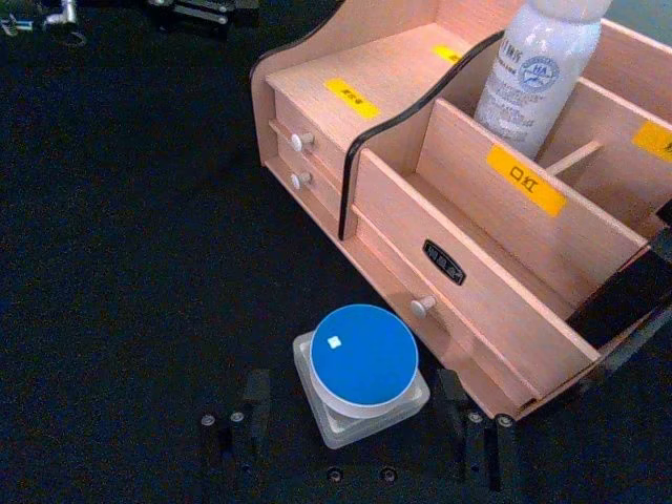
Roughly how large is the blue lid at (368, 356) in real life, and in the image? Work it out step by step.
Real size ≈ 5.3 cm
Opposite edges: (312, 338), (415, 372)
Apparent size = √((415 − 312)² + (372 − 338)²) = 108 px
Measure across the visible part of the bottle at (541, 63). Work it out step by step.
Real size ≈ 4.3 cm
Opposite edges: (502, 41), (575, 82)
Apparent size = √((575 − 502)² + (82 − 41)²) = 84 px
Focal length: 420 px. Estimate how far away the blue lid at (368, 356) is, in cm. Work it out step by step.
Distance from the camera = focal length × real size / apparent size = 420 × 5.3 / 108 = 20.6 cm
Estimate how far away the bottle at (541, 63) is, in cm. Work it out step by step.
Distance from the camera = focal length × real size / apparent size = 420 × 4.3 / 84 = 21.5 cm
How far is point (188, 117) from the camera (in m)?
0.392
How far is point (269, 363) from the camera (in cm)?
25.4
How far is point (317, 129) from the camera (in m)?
0.274
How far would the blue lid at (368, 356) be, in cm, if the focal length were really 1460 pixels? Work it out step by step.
Distance from the camera = focal length × real size / apparent size = 1460 × 5.3 / 108 = 71.6 cm
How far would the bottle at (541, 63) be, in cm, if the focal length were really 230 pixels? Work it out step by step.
Distance from the camera = focal length × real size / apparent size = 230 × 4.3 / 84 = 11.8 cm
